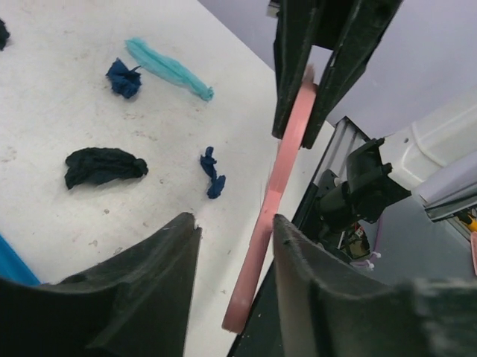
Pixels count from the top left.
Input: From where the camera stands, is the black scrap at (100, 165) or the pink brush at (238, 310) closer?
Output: the pink brush
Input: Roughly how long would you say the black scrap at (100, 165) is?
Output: about 8.0 cm
